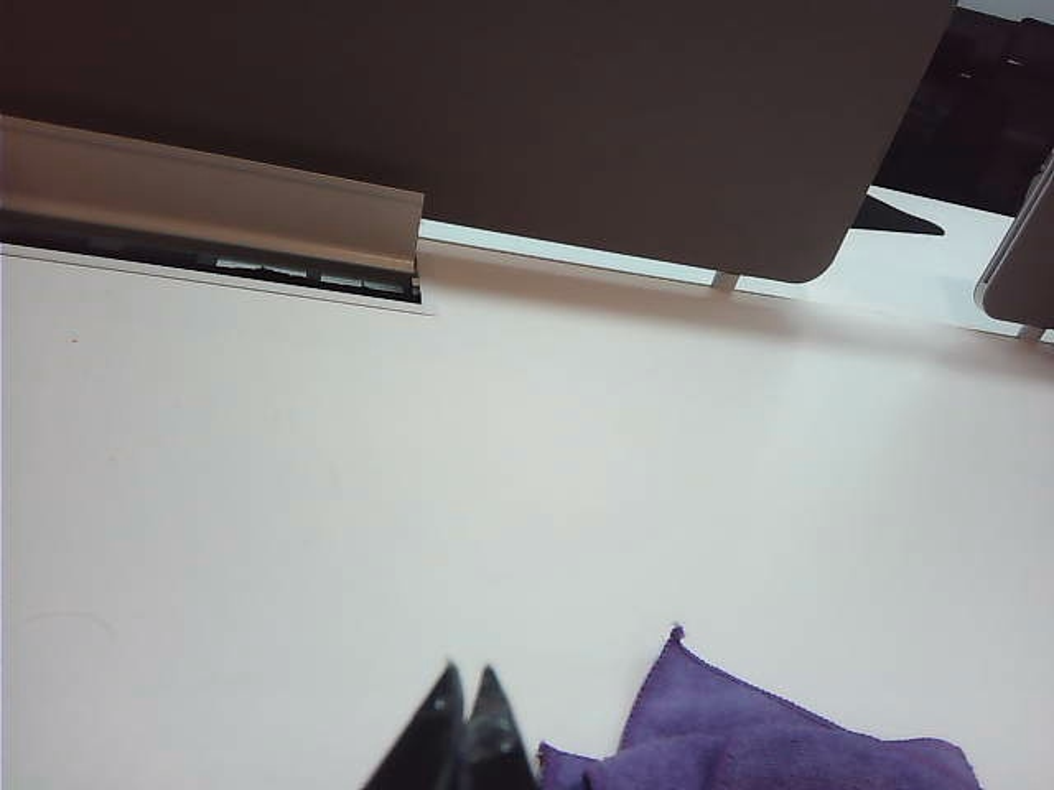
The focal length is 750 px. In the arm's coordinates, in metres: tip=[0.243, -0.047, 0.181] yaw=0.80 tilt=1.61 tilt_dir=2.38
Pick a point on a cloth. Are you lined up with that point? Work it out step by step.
Cloth: at (776, 751)
Going straight down, the gripper lands: below the picture
Gap right in the picture ≈ 0.120 m
Gap up in the picture ≈ 0.114 m
Picture right, in the arm's axes = (cos(yaw), sin(yaw)) = (cos(0.80), sin(0.80)) = (0.697, 0.717)
Picture up, in the arm's axes = (-sin(yaw), cos(yaw)) = (-0.717, 0.697)
Move = gap right * picture right + gap up * picture up = 0.120 * (0.697, 0.717) + 0.114 * (-0.717, 0.697) = (0.002, 0.165) m
New position = tip + move = (0.243, -0.047) + (0.002, 0.165) = (0.245, 0.118) m
Length of the move = sqrt(0.002^2 + 0.165^2) = 0.165 m
Lined up (within 0.02 m)? 0.165 >= 0.02, so no
